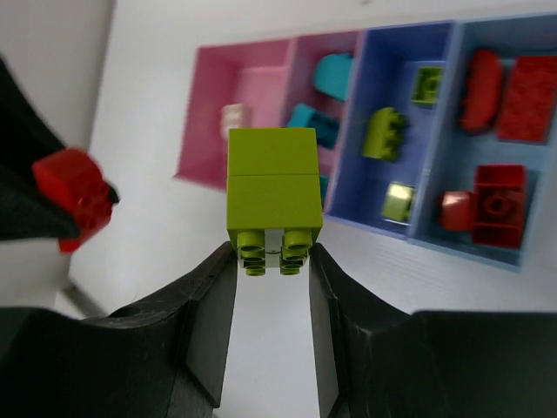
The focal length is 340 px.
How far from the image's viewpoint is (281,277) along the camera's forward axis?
41.4cm

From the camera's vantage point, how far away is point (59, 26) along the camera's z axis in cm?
64.4

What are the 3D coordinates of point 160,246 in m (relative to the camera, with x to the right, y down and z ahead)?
(-0.207, 0.065, 0.561)

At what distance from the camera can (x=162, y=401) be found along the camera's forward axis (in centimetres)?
6.6

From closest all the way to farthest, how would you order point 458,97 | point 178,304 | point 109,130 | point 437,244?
1. point 178,304
2. point 437,244
3. point 458,97
4. point 109,130

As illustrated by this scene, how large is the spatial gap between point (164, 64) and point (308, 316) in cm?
47.6

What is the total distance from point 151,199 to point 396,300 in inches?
17.02

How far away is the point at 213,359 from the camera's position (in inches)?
3.94

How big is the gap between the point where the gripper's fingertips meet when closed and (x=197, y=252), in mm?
382

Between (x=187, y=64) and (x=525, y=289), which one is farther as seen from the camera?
(x=187, y=64)

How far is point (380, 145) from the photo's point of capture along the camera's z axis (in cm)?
31.3

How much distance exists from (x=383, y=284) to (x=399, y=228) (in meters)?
0.08

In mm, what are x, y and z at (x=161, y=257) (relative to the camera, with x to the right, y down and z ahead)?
(-205, 83, 560)

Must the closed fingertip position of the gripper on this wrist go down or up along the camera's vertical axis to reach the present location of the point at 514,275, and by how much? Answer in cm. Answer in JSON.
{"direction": "down", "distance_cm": 3.7}

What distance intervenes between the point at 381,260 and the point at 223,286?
0.849ft

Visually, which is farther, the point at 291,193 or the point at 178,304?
the point at 291,193

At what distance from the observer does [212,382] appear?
0.10m

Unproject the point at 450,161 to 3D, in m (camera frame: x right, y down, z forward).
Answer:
(0.144, -0.039, 0.298)

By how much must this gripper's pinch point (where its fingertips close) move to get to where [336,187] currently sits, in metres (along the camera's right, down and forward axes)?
(0.050, -0.036, 0.155)

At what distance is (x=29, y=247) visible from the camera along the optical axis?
70.4cm

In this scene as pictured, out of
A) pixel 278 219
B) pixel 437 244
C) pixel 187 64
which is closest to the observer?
pixel 278 219

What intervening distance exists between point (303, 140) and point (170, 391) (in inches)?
3.45

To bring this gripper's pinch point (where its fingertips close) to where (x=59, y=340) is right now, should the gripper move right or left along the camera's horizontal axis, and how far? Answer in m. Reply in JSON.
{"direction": "left", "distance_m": 0.020}

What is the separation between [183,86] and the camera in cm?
54.6

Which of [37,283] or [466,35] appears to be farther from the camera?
[37,283]

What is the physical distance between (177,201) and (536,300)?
468 millimetres

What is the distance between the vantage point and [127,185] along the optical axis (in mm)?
631
